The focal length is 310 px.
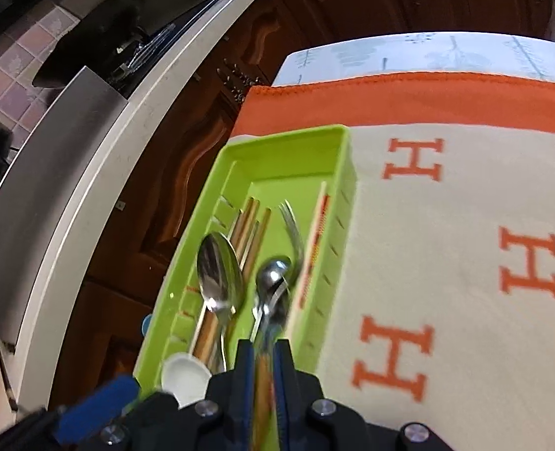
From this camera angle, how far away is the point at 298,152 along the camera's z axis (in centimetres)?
24.1

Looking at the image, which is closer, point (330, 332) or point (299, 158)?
point (330, 332)

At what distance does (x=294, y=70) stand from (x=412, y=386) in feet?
1.301

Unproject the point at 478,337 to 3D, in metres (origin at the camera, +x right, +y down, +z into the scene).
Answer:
(0.118, 0.059, 0.138)

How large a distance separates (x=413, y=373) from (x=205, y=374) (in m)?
0.131

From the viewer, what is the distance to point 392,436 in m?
0.064

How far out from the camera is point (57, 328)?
0.233 metres

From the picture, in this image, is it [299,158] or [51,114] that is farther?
[51,114]

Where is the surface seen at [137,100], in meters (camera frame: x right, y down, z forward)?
(-0.180, -0.173, 0.347)

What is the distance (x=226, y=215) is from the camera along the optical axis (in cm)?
25.8

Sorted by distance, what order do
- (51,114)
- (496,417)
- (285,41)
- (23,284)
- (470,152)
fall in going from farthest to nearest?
1. (285,41)
2. (51,114)
3. (23,284)
4. (470,152)
5. (496,417)

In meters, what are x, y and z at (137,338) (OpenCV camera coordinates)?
(-0.180, 0.141, 0.337)

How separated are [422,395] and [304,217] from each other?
6.09 inches

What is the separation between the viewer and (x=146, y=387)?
184 millimetres

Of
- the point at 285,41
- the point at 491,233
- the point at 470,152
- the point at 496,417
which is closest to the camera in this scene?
the point at 496,417

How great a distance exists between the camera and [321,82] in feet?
1.050

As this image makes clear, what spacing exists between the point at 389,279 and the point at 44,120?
0.393m

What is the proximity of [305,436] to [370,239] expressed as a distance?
15.7 cm

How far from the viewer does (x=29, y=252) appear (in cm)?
25.7

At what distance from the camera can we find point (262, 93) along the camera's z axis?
345 mm

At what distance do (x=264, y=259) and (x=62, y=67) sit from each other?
0.605 metres

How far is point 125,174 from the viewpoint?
31.1 cm

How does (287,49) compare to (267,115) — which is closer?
(267,115)
